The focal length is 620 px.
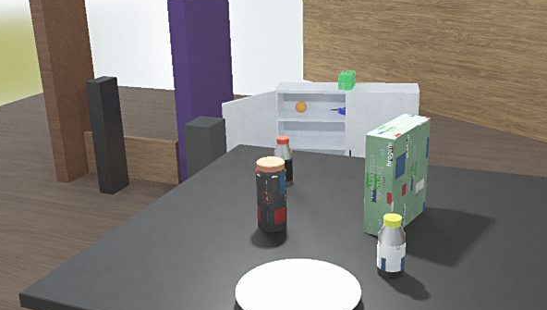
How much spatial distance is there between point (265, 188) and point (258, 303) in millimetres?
283

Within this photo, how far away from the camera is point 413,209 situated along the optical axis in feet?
4.278

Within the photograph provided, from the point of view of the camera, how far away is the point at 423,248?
1190mm

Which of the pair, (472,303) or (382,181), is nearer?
(472,303)

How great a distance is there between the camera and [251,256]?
117.8 centimetres

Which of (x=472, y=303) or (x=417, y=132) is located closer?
(x=472, y=303)

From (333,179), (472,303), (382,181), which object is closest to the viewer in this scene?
(472,303)

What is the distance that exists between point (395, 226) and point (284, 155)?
47.0 centimetres

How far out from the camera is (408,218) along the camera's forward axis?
50.86 inches

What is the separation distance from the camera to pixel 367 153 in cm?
120.5

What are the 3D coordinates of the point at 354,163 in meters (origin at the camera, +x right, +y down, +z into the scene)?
(0.216, 0.022, 1.654)

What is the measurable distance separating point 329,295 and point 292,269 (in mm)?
96

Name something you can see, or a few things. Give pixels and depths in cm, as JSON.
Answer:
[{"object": "bottle", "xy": [391, 248], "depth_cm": 106.6}, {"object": "plate", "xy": [297, 292], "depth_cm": 104.4}, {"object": "box", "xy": [395, 171], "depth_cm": 119.5}, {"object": "jar", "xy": [271, 194], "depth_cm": 123.5}]

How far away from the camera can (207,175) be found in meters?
1.599

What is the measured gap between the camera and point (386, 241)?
3.492 feet

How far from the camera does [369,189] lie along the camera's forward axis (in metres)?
1.226

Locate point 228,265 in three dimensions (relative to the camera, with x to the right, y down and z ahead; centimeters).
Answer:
(-8.3, 20.5, 115.0)

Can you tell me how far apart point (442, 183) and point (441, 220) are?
0.215 m
